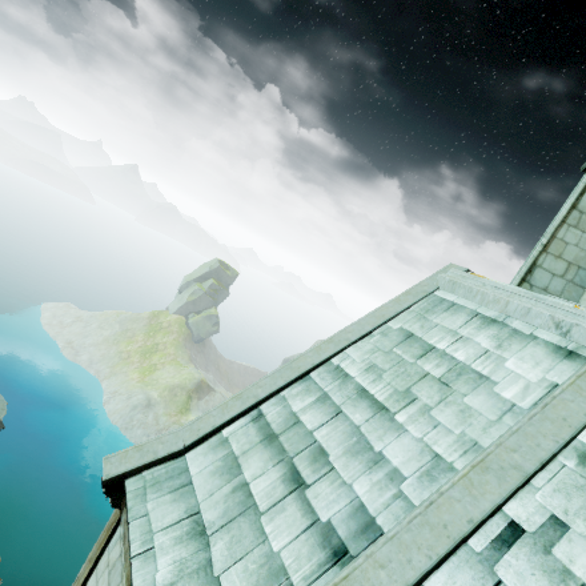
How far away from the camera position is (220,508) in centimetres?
625

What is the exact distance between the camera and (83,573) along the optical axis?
7.80 metres

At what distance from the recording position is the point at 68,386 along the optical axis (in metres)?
76.2

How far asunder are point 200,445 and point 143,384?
72334mm

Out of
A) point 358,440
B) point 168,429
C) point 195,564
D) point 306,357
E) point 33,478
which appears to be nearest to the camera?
point 195,564

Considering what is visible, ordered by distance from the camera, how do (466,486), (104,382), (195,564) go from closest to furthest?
1. (466,486)
2. (195,564)
3. (104,382)

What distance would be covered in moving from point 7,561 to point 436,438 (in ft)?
191

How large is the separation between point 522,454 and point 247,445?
4031 mm

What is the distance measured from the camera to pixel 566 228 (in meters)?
8.30

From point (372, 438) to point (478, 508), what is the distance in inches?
68.7

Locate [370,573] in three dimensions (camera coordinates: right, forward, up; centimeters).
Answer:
(84, 459, -285)

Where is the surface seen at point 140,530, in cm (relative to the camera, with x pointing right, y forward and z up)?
(-198, 625, -313)

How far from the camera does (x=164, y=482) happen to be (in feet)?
22.9

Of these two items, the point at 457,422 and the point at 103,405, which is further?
the point at 103,405

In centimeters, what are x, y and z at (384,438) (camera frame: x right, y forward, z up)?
(132, 606, -201)

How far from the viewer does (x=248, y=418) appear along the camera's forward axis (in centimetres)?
762

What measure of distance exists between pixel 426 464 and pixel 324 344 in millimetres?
3409

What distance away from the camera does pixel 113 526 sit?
7.59 meters

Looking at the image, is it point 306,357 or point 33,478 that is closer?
point 306,357

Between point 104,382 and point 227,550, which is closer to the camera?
point 227,550

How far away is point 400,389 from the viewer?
672cm

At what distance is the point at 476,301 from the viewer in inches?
307

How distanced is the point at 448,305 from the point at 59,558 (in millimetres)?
60193
